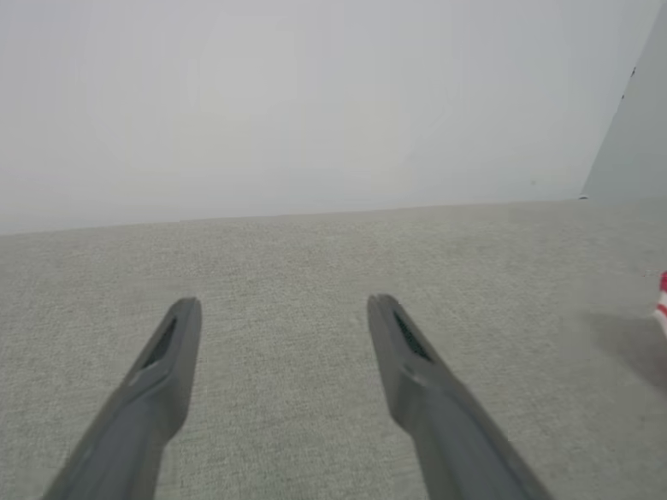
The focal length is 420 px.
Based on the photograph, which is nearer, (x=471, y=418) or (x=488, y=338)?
(x=471, y=418)

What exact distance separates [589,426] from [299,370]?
5.73 inches

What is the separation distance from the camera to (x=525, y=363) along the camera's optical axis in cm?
24.9

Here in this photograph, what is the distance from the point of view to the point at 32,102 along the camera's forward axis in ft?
1.409

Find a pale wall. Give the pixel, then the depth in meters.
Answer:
(169, 77), 0.468 meters

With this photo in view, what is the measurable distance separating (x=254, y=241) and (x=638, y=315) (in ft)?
0.905

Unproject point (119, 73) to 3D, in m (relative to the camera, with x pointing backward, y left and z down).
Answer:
(-0.445, 0.241, -0.201)

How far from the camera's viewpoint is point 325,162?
59.4 cm

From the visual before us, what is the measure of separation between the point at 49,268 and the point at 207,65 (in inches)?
11.84

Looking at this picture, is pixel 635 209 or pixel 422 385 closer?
pixel 422 385

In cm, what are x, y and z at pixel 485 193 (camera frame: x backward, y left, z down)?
(-72.6, -25.0, -9.5)

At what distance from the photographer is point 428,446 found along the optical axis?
7.4 cm

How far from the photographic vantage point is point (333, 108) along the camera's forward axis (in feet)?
1.825

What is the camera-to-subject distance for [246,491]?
17.2cm

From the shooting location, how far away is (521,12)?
56.6 cm

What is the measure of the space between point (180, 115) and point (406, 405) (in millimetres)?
500

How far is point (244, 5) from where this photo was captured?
0.445 meters

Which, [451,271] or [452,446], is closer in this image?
[452,446]
